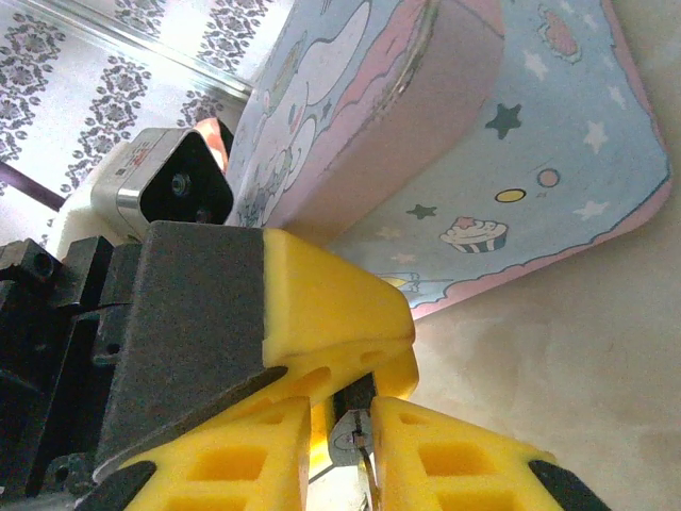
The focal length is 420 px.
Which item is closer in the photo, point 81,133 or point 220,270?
point 220,270

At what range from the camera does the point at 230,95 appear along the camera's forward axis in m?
0.80

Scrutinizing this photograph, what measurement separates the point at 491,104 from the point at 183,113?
0.80 meters

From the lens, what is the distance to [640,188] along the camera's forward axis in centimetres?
9.3

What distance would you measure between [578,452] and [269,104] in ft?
0.52

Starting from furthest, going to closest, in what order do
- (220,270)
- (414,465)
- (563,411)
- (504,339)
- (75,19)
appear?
(75,19), (504,339), (563,411), (220,270), (414,465)

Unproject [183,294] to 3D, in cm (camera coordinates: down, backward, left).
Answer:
(0.8, -8.3, 3.2)

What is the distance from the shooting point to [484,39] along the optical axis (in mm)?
70

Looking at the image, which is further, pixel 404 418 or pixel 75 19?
pixel 75 19

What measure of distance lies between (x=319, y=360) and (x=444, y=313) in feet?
0.28

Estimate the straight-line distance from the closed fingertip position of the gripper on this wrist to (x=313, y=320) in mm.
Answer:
25

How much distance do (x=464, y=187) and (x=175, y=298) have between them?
67 millimetres

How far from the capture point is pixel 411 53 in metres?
0.07

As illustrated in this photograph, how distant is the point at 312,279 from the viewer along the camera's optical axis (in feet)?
0.30

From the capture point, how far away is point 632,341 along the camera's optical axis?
0.322ft

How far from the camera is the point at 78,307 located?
0.10 metres

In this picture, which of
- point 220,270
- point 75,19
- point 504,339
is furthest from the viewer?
point 75,19

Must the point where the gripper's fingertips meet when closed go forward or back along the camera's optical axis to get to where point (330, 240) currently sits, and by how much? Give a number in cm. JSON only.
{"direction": "forward", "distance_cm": 2.4}

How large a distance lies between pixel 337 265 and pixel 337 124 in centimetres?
3.3

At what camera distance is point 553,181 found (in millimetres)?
91

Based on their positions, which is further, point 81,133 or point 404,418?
point 81,133

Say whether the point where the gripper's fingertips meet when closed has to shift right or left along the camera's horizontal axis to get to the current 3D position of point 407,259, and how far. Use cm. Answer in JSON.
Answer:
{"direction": "right", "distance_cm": 1.8}

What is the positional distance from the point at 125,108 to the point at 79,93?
0.07 meters

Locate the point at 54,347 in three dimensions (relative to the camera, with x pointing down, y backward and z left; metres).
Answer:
(0.022, -0.097, 0.068)

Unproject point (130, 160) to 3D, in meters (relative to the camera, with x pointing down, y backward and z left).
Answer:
(-0.036, -0.157, 0.081)

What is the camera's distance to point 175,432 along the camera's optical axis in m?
0.07

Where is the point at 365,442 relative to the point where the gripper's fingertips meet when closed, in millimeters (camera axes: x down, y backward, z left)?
(9, -5, -4)
